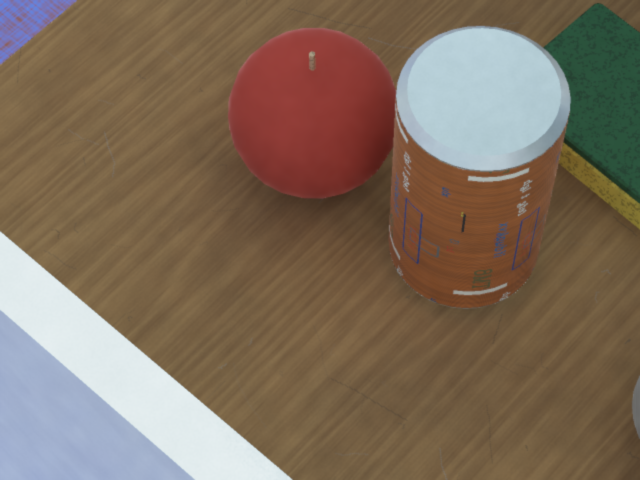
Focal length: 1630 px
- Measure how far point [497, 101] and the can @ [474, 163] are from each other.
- 2.8 cm
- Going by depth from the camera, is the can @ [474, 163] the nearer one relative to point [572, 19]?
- Yes
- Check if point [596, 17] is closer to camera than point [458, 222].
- No
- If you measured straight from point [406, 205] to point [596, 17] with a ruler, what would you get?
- 16.0 cm
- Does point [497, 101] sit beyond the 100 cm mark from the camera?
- No
